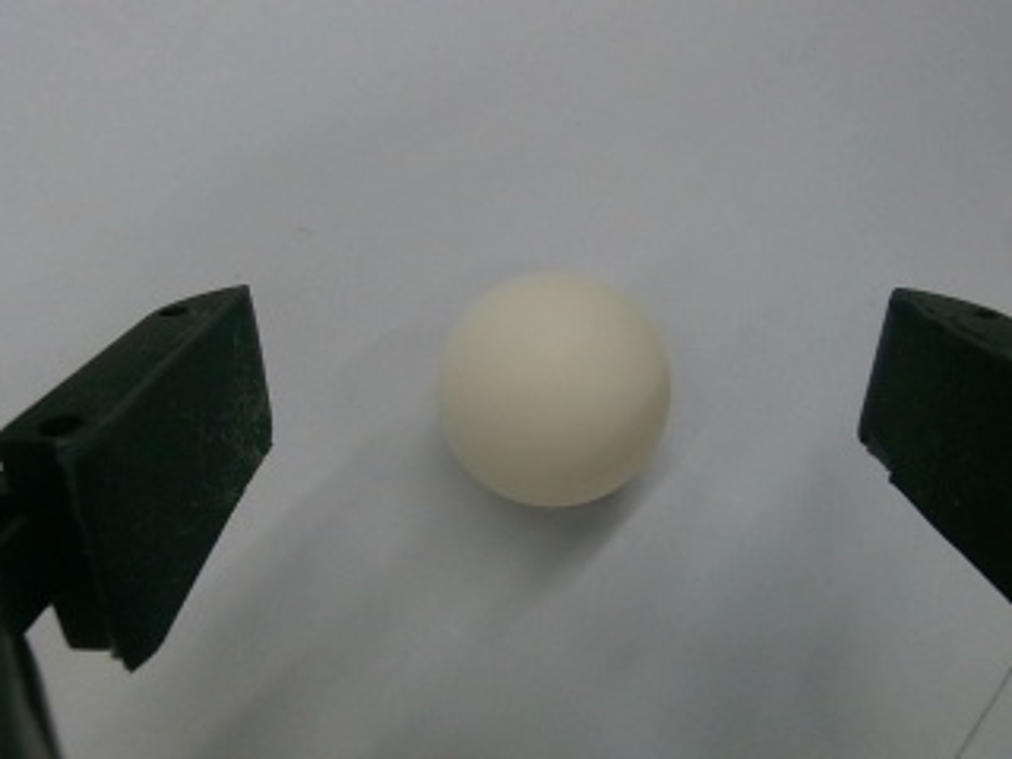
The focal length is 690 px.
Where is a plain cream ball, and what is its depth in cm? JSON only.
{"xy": [558, 387], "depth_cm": 10.0}
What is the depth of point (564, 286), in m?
0.10
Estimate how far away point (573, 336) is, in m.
0.10
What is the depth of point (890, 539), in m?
0.13
